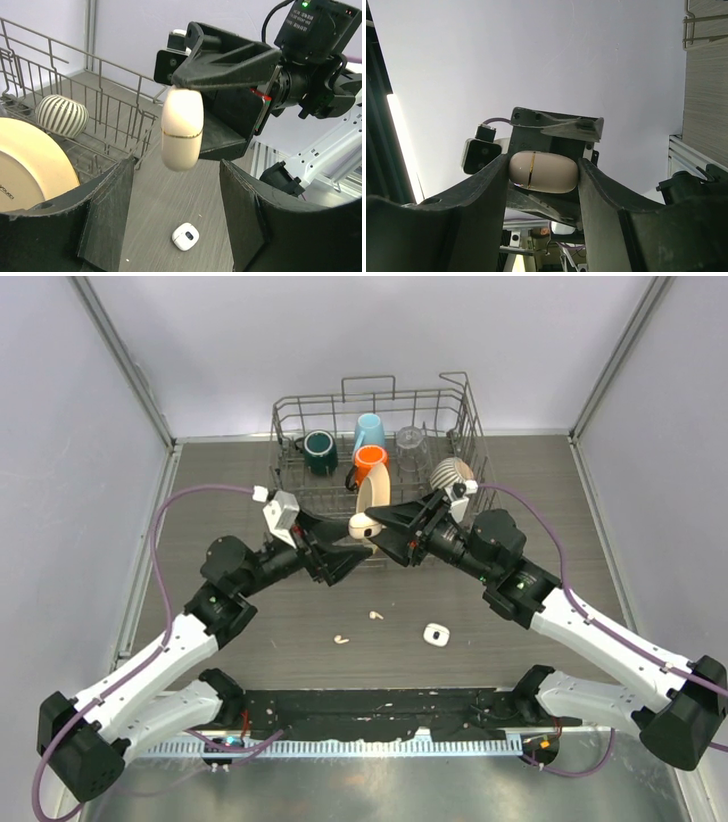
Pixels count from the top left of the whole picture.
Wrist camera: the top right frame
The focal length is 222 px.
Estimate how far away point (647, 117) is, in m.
0.718
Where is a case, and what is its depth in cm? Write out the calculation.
Pixel: (552, 173)
Edge pixels: (541, 191), (545, 152)
Size in pixels = sqrt((545 - 541)**2 + (191 - 152)**2) = 39 px
Real size ~ 2.3 cm
Depth = focal length * real size / size in pixels = 222 * 2.3 / 39 = 13.1 cm
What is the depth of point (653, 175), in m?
0.768
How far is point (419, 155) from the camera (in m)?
0.803
